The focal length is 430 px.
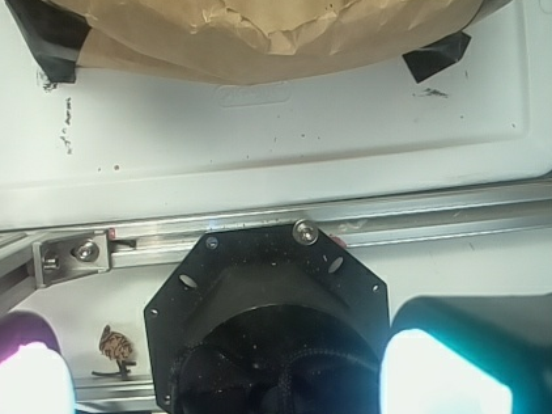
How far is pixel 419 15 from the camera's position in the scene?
6.74 inches

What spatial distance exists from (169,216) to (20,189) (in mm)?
101

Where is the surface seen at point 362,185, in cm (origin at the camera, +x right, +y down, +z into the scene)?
(5.6, -1.4, 28.8)

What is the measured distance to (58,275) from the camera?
259mm

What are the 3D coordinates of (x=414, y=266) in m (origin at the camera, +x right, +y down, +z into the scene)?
(0.091, 0.039, 0.299)

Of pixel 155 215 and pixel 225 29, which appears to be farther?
pixel 155 215

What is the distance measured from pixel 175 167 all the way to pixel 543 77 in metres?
0.253

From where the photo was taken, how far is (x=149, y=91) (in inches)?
10.61

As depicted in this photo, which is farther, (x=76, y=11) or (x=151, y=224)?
(x=151, y=224)

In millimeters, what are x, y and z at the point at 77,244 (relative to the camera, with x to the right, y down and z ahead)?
(-127, 25, 265)

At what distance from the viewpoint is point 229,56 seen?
0.549 feet

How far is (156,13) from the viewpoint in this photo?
0.505 feet

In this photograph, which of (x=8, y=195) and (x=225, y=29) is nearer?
(x=225, y=29)

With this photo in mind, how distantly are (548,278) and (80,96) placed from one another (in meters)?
0.339

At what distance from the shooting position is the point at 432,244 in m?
0.300

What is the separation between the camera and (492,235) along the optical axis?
0.305m

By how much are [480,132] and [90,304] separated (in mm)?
286

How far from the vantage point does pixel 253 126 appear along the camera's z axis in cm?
28.0

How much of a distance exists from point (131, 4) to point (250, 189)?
0.490 feet

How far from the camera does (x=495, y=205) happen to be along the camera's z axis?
29.9 cm

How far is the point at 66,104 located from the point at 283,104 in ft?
0.468
